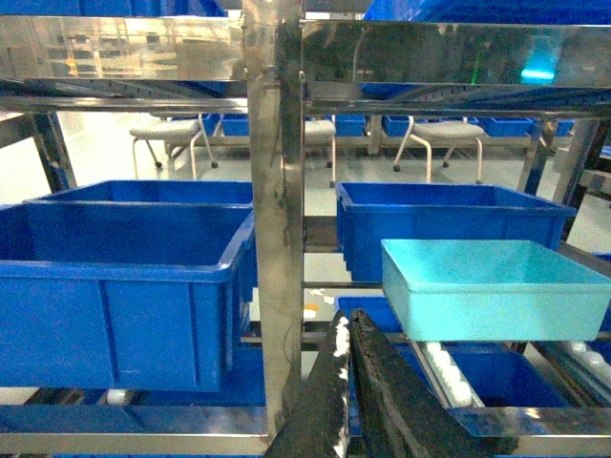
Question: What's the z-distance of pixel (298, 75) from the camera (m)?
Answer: around 0.250 meters

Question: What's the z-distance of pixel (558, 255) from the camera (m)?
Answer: around 0.713 meters

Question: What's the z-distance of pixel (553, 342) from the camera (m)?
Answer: around 0.637 meters

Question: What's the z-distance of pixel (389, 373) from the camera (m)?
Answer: around 0.075 meters

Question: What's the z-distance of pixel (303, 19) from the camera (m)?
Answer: around 0.234 meters

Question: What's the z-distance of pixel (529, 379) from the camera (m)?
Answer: around 0.939 meters

